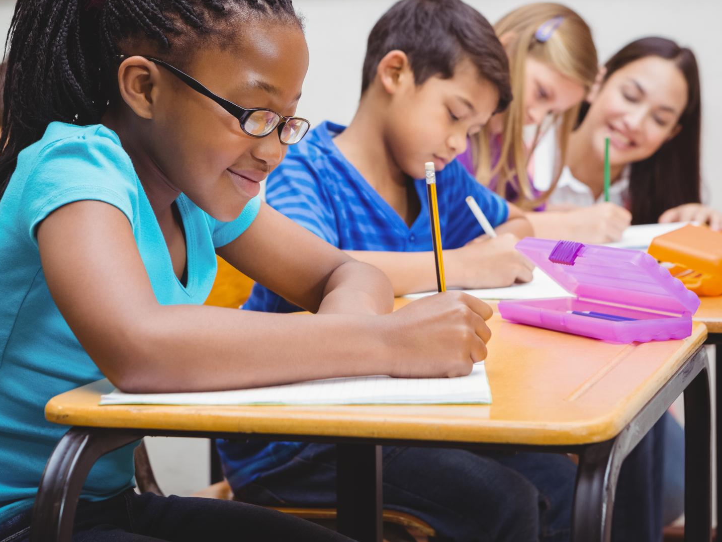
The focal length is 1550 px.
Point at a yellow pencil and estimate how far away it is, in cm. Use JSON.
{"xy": [435, 225], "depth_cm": 121.0}
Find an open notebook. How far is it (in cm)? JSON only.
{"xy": [329, 391], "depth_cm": 101.9}
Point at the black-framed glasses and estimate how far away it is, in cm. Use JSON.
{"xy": [249, 116], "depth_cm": 116.8}
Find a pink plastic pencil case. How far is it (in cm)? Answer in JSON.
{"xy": [605, 293], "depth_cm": 124.2}
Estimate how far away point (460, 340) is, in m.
1.059
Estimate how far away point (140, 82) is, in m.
1.191
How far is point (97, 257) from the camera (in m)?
1.043
